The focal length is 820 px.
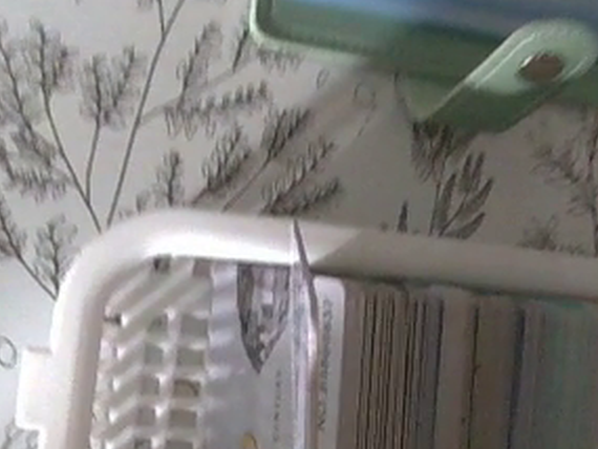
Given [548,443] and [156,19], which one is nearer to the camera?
[548,443]

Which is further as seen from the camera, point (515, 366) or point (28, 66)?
point (28, 66)

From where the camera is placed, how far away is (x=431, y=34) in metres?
0.201

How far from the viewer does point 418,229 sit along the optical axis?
8.38 inches

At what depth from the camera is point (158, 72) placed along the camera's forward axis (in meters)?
0.189

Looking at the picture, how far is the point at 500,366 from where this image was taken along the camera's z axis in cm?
15.6

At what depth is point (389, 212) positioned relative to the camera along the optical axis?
0.210 meters

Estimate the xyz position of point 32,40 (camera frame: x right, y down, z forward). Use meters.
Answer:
(-0.058, -0.040, 0.180)

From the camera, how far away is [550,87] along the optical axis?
183 mm

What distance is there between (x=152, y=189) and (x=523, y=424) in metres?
0.096

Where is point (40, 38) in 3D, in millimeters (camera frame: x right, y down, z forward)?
(-56, -40, 181)

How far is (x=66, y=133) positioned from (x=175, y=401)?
66 millimetres

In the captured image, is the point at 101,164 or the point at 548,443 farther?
the point at 101,164

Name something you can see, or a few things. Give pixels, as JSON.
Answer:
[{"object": "single card", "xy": [303, 364]}]

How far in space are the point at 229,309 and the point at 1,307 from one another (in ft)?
0.165

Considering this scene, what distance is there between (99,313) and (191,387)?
5.2 centimetres

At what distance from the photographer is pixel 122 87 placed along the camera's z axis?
187 mm

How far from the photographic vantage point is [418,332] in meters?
0.149
